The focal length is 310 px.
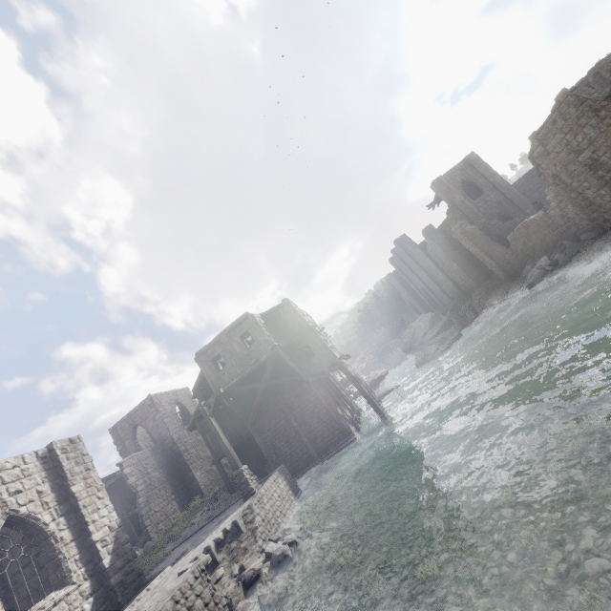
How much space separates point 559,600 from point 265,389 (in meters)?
16.8

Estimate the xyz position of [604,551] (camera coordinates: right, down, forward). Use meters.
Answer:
(3.83, 3.14, 3.91)

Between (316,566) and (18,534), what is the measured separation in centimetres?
1313

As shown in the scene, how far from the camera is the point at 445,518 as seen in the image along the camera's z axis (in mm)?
6570

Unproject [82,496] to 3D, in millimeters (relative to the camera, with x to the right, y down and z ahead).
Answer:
(-8865, 7612, 12148)

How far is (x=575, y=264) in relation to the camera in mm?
18344

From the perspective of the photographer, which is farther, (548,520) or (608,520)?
(548,520)

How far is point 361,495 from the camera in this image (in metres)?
10.6

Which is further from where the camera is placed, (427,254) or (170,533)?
(427,254)

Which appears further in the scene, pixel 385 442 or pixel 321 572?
pixel 385 442

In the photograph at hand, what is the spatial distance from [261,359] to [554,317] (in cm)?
1540

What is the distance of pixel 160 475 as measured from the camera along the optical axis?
87.5 feet

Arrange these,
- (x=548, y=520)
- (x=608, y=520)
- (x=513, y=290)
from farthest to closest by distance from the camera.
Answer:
(x=513, y=290)
(x=548, y=520)
(x=608, y=520)

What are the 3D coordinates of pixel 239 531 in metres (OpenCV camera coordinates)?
(-2.31, 7.87, 10.65)

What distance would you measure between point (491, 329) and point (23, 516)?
25.7 metres

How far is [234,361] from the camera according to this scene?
752 inches

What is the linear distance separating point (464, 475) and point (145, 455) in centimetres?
2779

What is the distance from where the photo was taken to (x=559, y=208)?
19812mm

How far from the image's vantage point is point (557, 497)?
5.18 metres

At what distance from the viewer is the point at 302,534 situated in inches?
381

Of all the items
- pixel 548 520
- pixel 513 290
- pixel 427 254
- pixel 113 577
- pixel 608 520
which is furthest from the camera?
pixel 427 254

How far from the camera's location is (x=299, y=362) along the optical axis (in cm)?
2036

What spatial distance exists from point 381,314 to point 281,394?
5847cm
